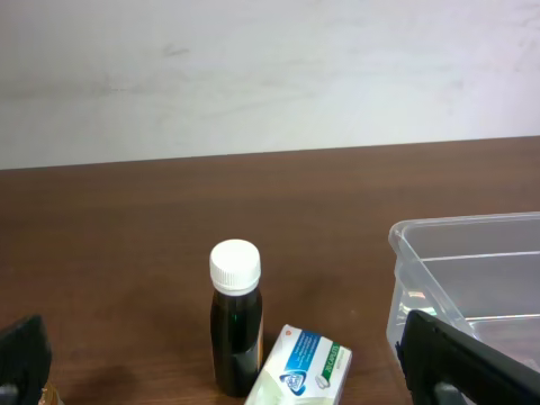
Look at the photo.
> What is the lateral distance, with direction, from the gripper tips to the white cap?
Best guess: 0.5 centimetres to the right.
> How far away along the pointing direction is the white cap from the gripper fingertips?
The white cap: 10.9 centimetres.
